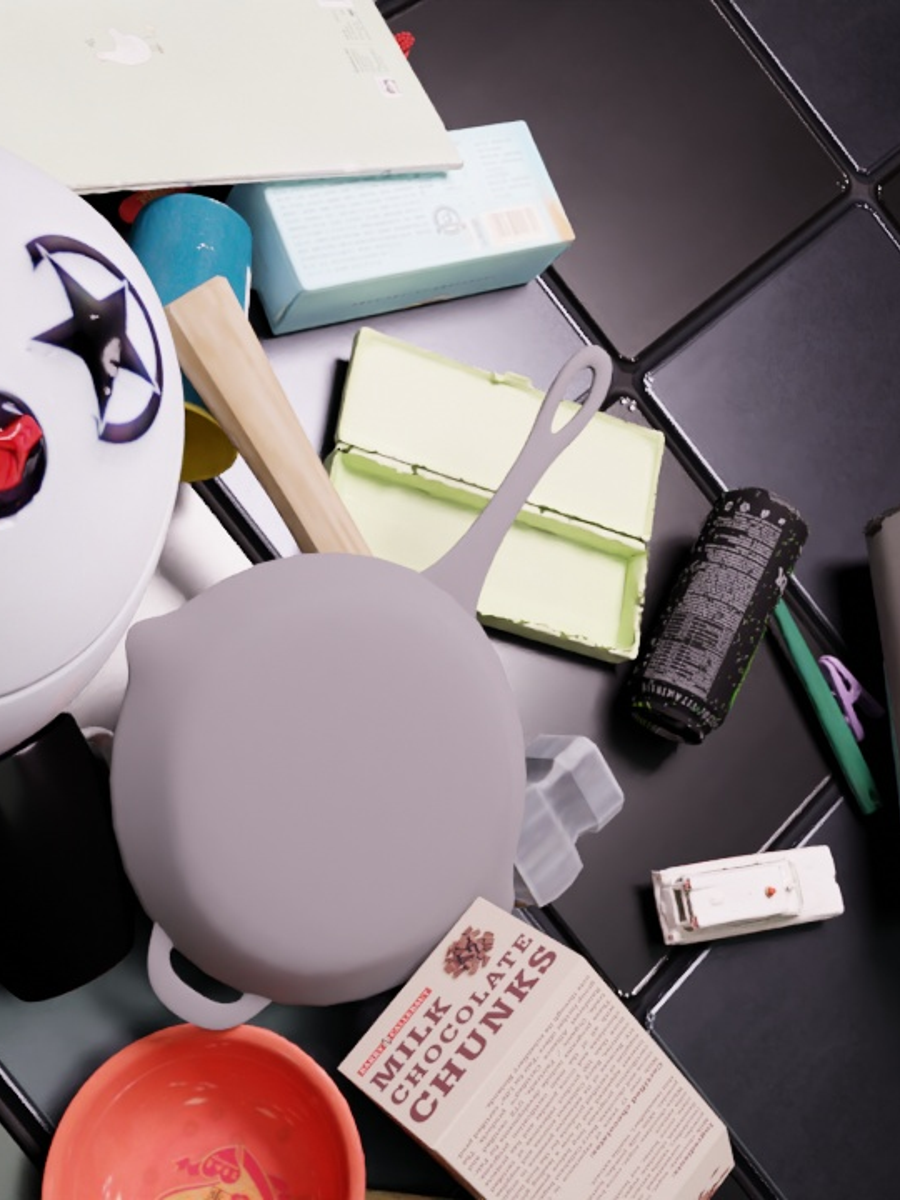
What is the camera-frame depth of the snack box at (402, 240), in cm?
80.4
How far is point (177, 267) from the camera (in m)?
0.688
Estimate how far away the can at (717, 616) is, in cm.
80.7
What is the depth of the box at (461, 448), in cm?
79.8
